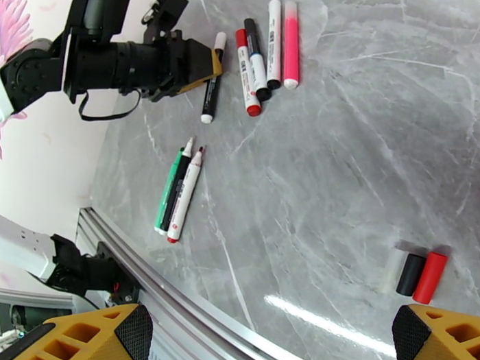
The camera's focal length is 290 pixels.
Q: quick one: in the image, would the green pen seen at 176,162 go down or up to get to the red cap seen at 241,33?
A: Up.
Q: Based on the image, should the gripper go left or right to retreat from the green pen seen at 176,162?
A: Right.
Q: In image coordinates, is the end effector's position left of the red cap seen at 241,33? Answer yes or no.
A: No.
